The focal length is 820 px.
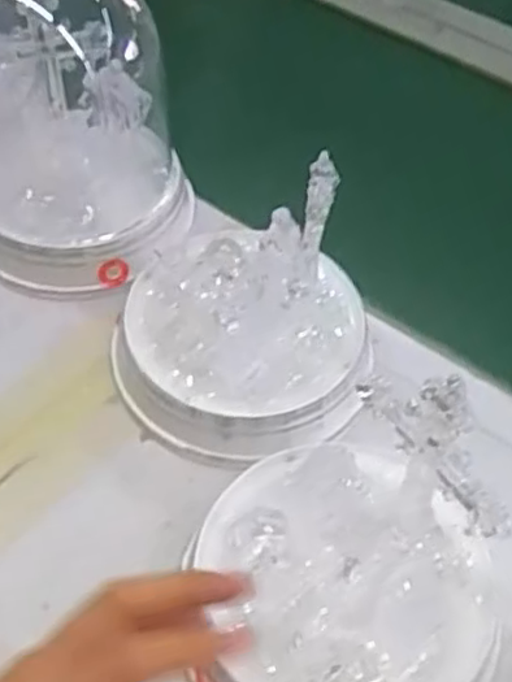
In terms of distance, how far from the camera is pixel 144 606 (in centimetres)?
29.2

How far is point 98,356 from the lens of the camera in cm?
48.7

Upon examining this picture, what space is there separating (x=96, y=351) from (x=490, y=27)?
468 mm

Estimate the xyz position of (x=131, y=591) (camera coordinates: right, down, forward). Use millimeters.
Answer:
(-44, 88, 292)

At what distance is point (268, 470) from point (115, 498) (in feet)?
0.290

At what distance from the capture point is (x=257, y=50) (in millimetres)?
752

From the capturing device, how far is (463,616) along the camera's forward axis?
367 mm

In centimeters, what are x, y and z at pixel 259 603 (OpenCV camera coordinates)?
(0.1, 11.5, 36.2)

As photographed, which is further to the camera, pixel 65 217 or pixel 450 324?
pixel 450 324

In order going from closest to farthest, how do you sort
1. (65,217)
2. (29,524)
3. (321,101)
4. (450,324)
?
(29,524), (65,217), (321,101), (450,324)

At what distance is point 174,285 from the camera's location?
0.477m

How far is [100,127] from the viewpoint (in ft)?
1.761

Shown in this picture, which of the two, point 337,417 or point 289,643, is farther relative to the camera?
point 337,417

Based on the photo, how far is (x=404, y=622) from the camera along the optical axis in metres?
0.363

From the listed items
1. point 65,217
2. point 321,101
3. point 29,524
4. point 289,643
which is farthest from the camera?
point 321,101

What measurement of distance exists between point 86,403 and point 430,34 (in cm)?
48.4

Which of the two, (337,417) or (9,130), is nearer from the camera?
(337,417)

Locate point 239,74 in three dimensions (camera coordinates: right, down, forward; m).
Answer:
(-0.016, -0.258, 0.782)

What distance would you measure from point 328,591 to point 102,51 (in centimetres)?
35.1

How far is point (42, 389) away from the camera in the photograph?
473 millimetres

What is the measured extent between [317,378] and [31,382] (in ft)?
0.547

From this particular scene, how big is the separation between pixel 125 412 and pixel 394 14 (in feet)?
1.609

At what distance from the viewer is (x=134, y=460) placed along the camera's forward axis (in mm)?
452
